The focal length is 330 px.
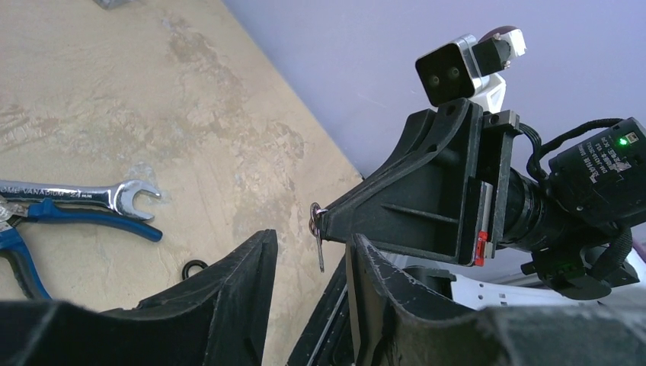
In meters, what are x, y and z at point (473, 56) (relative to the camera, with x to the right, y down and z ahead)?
(0.101, -0.090, 0.226)

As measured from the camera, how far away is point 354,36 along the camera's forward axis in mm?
588

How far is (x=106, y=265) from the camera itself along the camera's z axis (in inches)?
12.16

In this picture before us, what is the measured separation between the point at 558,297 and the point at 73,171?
1.846ft

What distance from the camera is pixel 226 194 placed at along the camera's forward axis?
1.431ft

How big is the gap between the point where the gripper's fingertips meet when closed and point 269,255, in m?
0.02

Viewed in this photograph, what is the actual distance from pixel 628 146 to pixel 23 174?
0.47 m

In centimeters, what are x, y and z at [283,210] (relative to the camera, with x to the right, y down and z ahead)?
(-6.8, 3.8, 49.3)

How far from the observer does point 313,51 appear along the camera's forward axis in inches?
24.91

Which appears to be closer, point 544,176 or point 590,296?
point 544,176

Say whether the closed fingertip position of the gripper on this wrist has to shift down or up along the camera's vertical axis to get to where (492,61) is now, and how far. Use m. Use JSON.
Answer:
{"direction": "up", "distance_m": 0.109}

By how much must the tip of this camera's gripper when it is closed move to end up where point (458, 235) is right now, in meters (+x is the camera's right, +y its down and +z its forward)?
(0.082, 0.004, 0.037)

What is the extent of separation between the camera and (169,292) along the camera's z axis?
0.264 ft

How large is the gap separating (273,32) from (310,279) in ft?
1.57

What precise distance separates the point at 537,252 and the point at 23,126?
1.557 ft

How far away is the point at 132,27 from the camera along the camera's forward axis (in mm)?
439

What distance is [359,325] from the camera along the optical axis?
0.10 m

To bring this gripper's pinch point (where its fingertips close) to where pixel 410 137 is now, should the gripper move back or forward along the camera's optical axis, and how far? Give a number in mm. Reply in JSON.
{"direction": "forward", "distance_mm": 72}

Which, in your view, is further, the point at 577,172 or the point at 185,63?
the point at 185,63

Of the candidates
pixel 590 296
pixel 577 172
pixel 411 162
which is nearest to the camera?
pixel 411 162

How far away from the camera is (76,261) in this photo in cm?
29.4

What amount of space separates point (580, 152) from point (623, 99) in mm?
387

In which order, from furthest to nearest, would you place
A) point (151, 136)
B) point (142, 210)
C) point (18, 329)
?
point (151, 136) → point (142, 210) → point (18, 329)

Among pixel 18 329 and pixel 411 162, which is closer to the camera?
pixel 18 329

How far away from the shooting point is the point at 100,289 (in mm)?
298

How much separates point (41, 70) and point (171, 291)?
39.7 cm

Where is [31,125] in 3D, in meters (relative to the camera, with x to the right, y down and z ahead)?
(-0.287, -0.058, 0.313)
